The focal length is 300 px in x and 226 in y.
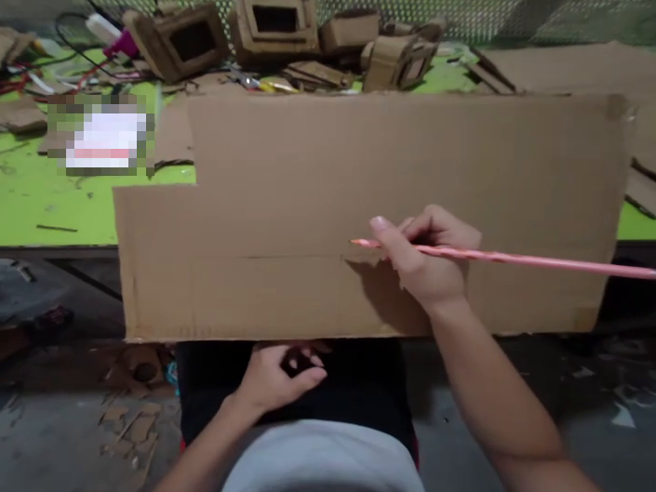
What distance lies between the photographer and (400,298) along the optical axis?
0.296m

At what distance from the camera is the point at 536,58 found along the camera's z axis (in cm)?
57.8

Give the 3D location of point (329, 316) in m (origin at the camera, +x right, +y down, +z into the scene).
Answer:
(-0.001, 0.089, 0.287)

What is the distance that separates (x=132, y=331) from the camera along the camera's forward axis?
256 mm

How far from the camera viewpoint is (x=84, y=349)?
894 mm

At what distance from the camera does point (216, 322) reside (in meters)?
0.269

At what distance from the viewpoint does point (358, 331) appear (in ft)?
0.968

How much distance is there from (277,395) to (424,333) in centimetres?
16.0

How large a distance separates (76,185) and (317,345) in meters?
0.360

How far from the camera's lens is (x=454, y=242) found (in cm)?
22.3

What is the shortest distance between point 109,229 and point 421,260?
27.8cm

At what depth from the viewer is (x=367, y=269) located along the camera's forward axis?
0.927 ft

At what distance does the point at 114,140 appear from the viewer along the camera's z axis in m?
0.360

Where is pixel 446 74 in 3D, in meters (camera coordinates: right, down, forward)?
(0.208, -0.412, 0.576)

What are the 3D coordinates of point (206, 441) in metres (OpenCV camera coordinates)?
(-0.122, 0.259, 0.282)
